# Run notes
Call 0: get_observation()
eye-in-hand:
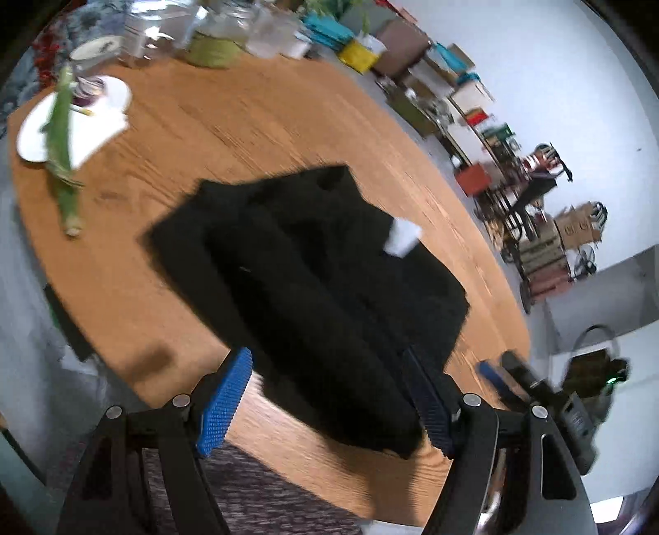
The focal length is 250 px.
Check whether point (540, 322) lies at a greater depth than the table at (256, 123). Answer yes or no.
Yes
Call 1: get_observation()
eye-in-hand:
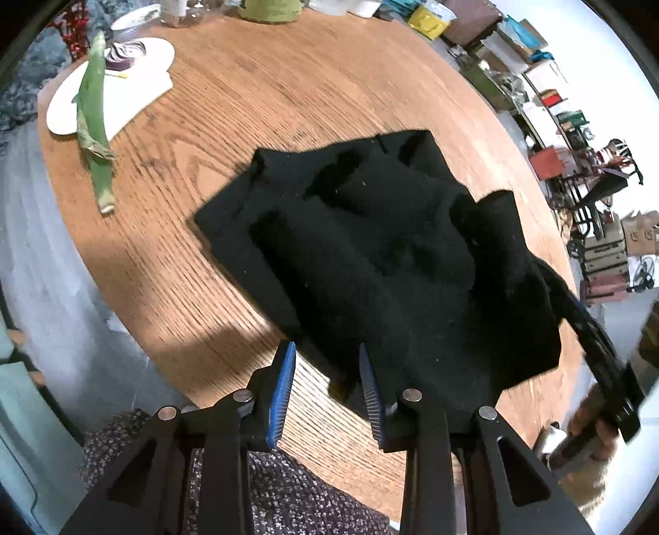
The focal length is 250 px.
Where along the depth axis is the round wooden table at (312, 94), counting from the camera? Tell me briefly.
Close to 0.2 metres.
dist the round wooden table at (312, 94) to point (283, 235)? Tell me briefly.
About 0.2 metres apart.
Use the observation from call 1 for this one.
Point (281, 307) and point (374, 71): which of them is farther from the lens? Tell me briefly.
Point (374, 71) is further.
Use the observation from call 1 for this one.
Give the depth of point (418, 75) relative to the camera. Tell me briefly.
It's 0.3 metres away.
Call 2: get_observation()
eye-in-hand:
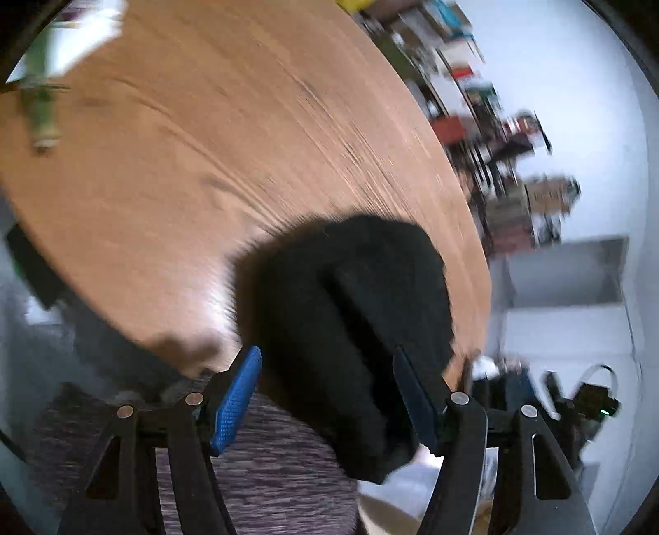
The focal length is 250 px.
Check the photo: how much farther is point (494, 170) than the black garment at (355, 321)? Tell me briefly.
About 1.6 metres further away.
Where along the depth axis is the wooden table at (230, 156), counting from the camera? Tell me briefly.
Looks like 0.2 metres.
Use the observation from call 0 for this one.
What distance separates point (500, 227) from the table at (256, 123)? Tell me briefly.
approx 2.3 metres
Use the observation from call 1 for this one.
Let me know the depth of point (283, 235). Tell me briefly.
The camera is 0.2 metres from point (283, 235).
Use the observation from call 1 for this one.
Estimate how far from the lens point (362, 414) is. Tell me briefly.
Depth: 0.2 metres.
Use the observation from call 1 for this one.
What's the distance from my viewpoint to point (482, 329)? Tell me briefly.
Point (482, 329) sits about 0.2 metres away.
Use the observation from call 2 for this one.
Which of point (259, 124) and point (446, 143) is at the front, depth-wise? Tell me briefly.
Point (259, 124) sits closer.
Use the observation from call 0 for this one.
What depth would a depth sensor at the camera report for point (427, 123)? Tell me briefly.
About 1.6 metres from the camera.
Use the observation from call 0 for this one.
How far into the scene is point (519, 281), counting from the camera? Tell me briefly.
Estimated at 2.2 metres.
